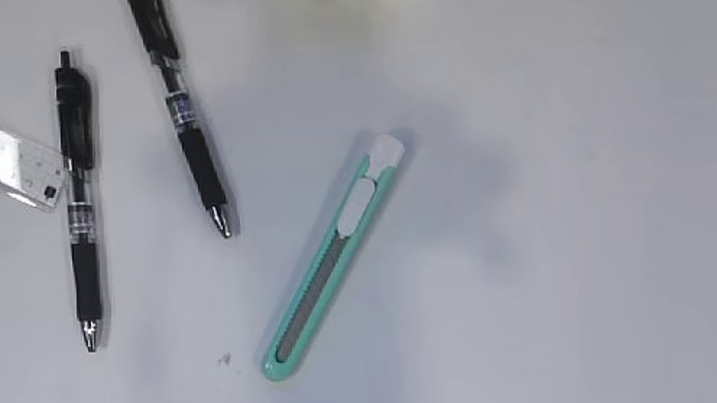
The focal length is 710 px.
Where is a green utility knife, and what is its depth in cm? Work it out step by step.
Position in the image: (375, 174)
Endpoints: (273, 379), (394, 137)
Size in pixels = √((394 - 273)² + (379 - 137)²) = 271 px
Actual size ≈ 12.7 cm
Distance from the camera = focal length × actual size / size in pixels = 710 × 12.7 / 271 = 33.3 cm
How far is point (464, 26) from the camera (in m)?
0.329
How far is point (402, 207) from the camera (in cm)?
33.6
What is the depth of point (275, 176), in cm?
34.4
